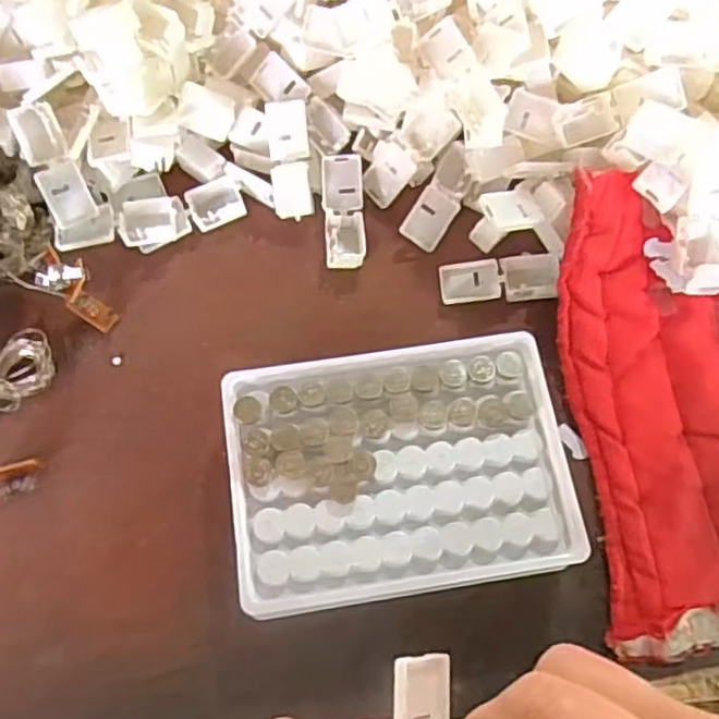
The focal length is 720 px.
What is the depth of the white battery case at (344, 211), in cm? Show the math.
Endpoints: (339, 155), (347, 269)
Physical size ≈ 5.6 cm
Size in the image = √((347 - 339)² + (269 - 155)²) = 114 px
Depth = focal length · physical size / size in the image = 720 · 5.6 / 114 = 35.4 cm
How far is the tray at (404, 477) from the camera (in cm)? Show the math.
Endpoints: (229, 495), (564, 449)
Physical size ≈ 13.8 cm
Size in the image = √((564 - 229)² + (495 - 449)²) = 338 px
Depth = focal length · physical size / size in the image = 720 · 13.8 / 338 = 29.4 cm
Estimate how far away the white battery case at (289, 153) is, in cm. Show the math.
Endpoints: (284, 100), (295, 220)
Physical size ≈ 5.9 cm
Size in the image = √((295 - 284)² + (220 - 100)²) = 121 px
Depth = focal length · physical size / size in the image = 720 · 5.9 / 121 = 35.1 cm
